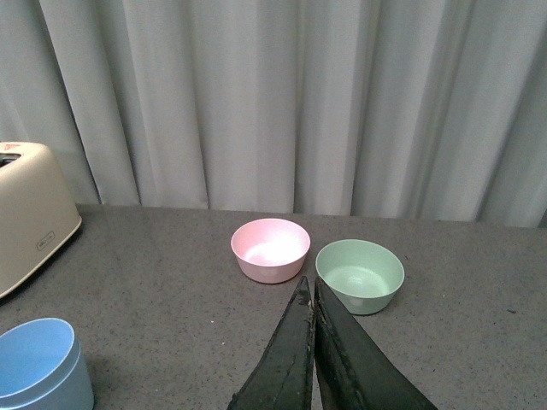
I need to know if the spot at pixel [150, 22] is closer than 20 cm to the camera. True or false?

False

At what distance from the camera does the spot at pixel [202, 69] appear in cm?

55.4 cm

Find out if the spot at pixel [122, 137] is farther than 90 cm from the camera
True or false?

False

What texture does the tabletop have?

The grey tabletop has a fine speckled look.

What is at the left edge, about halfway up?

A cream-coloured toaster

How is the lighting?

Soft and fairly even

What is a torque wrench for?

It tightens a bolt or nut to a set torque.

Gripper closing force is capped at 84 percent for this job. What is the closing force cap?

The closing force is capped at 84 percent.

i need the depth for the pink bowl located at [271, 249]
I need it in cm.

56.3 cm

